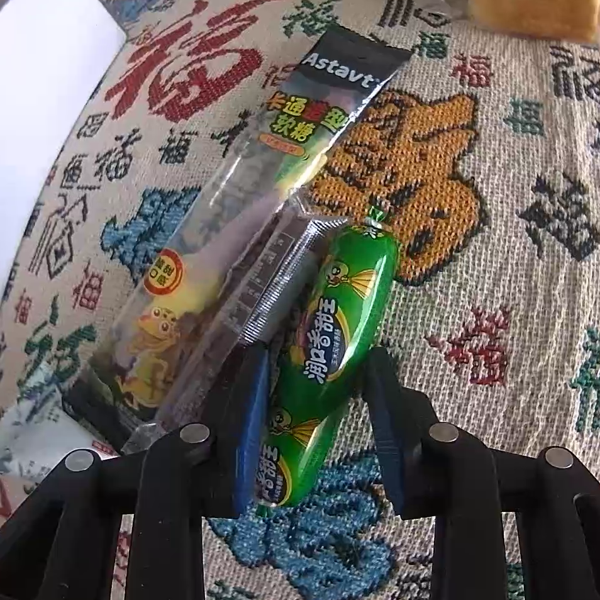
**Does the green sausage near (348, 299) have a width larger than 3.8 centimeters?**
No.

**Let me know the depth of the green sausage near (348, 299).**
Approx. 11.1 centimeters.

